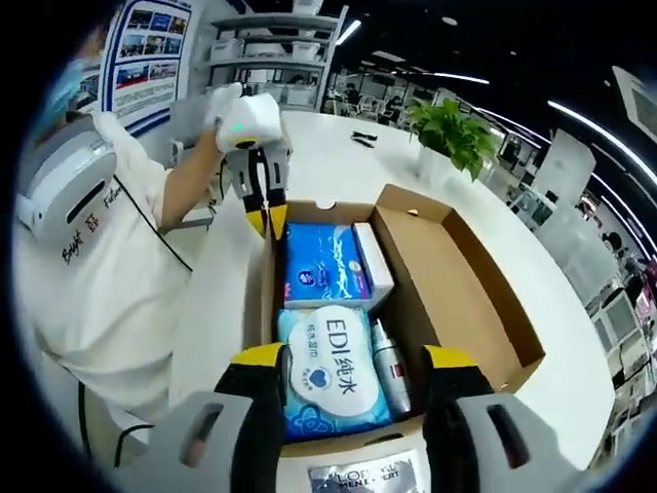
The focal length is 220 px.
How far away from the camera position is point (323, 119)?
1.260m

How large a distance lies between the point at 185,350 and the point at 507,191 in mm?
5498

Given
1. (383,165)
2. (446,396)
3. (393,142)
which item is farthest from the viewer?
(393,142)

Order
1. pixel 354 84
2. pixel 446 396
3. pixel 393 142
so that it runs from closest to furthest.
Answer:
1. pixel 446 396
2. pixel 393 142
3. pixel 354 84

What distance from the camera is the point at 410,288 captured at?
22.9 centimetres

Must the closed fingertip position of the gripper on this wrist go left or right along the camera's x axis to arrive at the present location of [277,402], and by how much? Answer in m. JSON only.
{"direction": "left", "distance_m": 0.038}

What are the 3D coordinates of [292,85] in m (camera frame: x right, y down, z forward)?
(-0.595, -1.788, 1.791)

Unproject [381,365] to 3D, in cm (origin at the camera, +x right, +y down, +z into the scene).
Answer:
(3.8, 12.6, 21.3)

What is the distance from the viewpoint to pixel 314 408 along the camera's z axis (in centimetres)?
14.3

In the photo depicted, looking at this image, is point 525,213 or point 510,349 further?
point 525,213

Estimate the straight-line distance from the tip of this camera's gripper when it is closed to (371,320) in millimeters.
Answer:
144

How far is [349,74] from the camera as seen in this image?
415.2 cm

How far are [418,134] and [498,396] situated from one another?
80.8cm

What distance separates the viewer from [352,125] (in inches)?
50.45

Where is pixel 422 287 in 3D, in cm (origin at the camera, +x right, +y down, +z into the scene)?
(8.3, 4.0, 22.5)

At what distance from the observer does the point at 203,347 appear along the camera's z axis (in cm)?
20.0

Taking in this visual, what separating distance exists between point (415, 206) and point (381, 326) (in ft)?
0.678

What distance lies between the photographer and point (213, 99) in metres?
0.155

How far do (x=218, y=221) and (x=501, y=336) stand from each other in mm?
507

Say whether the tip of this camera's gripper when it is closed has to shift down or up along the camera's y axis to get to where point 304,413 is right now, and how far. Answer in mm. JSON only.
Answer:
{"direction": "down", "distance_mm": 79}

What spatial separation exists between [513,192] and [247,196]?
5.335 meters

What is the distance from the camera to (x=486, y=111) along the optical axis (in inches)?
147.38

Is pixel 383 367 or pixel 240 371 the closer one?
pixel 240 371

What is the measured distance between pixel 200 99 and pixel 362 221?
2347mm

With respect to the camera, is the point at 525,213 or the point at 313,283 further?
the point at 525,213

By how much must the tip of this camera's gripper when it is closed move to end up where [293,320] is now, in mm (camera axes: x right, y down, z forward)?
(-64, 14, 74)

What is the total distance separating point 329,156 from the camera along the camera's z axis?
71.1 cm
